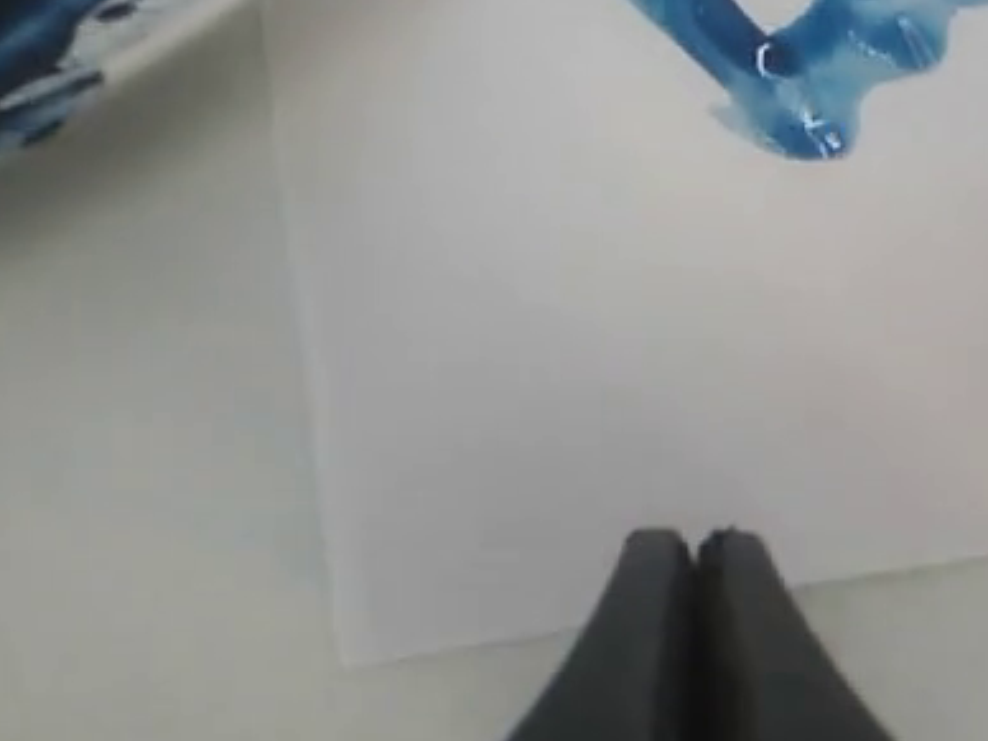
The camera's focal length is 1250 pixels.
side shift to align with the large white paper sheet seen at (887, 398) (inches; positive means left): -1.2
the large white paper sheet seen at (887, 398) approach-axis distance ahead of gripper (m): 0.067
